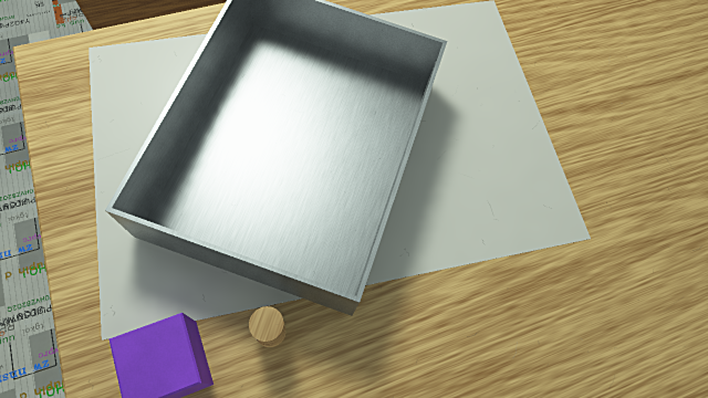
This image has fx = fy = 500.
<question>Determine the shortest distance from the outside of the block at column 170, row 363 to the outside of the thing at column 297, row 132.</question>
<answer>4.4 cm</answer>
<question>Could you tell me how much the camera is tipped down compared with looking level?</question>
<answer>68 degrees</answer>
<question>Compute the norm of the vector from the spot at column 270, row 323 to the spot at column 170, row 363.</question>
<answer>6.7 cm</answer>
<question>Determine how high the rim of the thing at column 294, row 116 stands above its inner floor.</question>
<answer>5.8 cm</answer>
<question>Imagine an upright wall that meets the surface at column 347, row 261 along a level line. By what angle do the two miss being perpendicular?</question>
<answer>0 degrees</answer>
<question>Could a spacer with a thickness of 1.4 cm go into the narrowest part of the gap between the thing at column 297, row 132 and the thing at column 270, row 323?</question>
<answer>yes</answer>
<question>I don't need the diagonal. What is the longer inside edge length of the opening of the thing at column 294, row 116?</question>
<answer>22.5 cm</answer>
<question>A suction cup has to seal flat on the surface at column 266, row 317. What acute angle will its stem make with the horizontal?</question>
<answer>90 degrees</answer>
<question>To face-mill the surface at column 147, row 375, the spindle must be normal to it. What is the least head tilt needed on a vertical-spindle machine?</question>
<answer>0 degrees</answer>
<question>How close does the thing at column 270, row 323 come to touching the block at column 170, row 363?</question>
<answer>3.8 cm</answer>
